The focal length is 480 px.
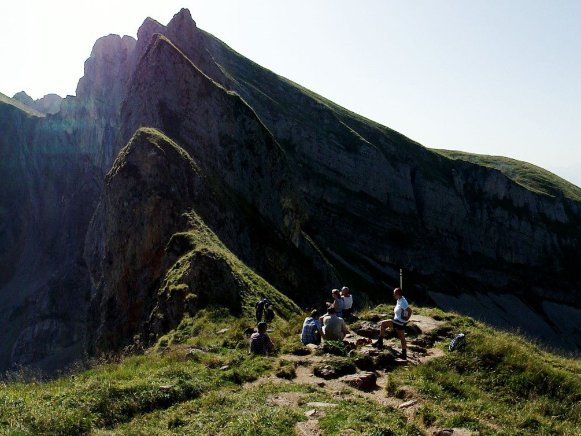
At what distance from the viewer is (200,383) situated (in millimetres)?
12997

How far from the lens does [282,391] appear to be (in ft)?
41.9

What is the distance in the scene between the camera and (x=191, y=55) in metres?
77.0

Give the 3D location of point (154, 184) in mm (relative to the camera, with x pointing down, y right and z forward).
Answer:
(-2339, -9446, 32150)

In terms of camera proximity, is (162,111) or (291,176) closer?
(162,111)

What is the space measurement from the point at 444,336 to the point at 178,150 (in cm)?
2458

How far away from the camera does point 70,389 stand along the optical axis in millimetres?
11862

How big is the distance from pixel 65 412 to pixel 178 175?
24.5 meters

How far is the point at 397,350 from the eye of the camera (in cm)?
1639

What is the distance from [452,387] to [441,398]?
1.02 meters

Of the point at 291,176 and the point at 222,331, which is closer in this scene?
the point at 222,331

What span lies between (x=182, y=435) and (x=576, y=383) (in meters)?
10.6

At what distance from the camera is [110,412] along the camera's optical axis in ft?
35.3

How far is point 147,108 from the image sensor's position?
45.7 m

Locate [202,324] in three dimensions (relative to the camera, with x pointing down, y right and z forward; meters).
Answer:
(4.64, -3.95, 20.96)

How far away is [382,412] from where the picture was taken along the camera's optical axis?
36.8 ft

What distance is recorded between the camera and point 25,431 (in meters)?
9.39

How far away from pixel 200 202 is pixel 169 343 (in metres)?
15.1

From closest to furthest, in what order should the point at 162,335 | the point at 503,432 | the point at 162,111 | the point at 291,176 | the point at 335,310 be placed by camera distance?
the point at 503,432 → the point at 335,310 → the point at 162,335 → the point at 162,111 → the point at 291,176

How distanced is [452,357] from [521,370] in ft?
5.82

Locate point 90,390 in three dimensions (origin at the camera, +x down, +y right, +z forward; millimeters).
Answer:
(4336, -5077, 11678)

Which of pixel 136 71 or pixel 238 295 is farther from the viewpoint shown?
pixel 136 71

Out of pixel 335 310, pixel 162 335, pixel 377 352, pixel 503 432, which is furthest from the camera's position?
pixel 162 335
